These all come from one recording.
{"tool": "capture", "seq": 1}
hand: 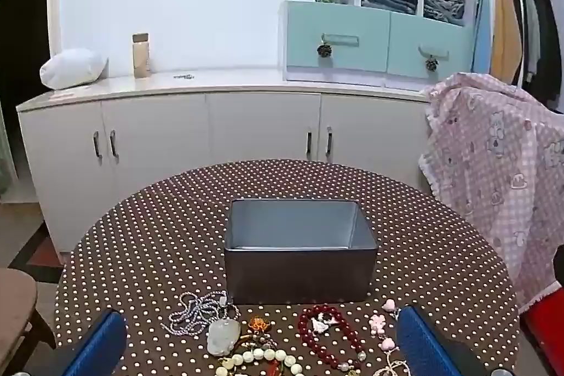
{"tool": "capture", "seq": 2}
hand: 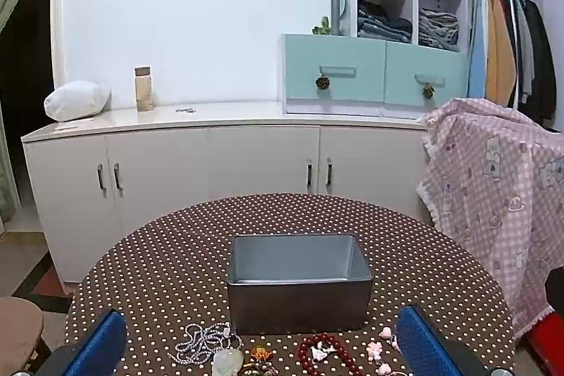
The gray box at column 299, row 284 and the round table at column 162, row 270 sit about 21.4 cm from each other.
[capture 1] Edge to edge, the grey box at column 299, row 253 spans 13.7 cm.
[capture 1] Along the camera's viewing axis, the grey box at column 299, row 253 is 29.3 cm out.
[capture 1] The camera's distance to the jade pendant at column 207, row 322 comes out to 30.1 cm.
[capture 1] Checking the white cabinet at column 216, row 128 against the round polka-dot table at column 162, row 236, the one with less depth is the round polka-dot table.
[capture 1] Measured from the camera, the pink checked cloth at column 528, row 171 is 66.3 cm away.
